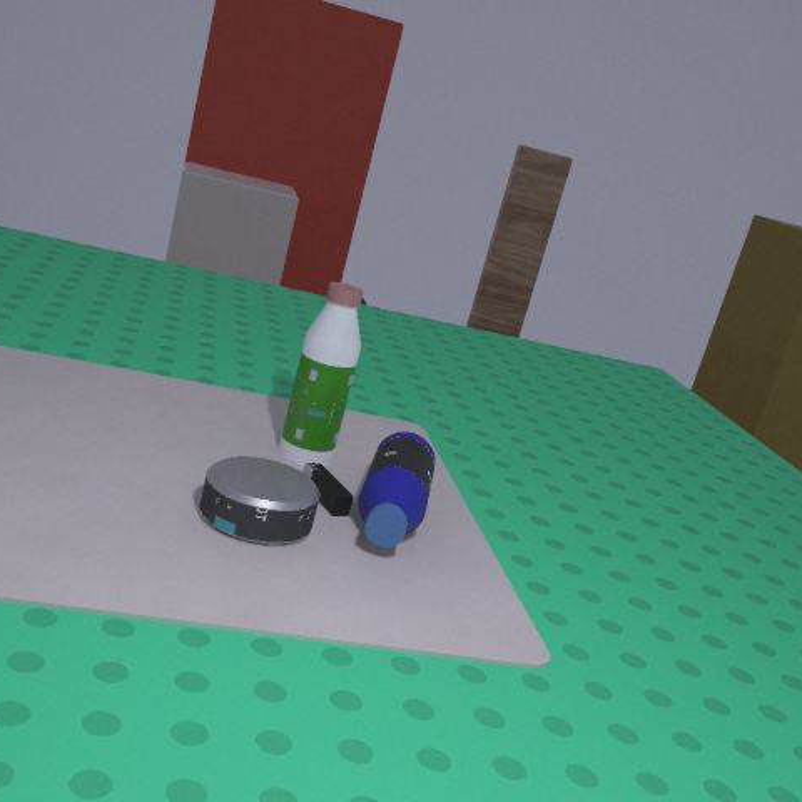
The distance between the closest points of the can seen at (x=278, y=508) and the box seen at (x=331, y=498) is 3 cm.
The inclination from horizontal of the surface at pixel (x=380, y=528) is 90°.
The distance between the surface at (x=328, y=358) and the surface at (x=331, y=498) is 13 cm.
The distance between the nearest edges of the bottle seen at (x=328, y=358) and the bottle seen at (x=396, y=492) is 4 cm.
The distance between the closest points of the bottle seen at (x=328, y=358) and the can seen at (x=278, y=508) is 9 cm.
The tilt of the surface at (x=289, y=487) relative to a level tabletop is 0°.
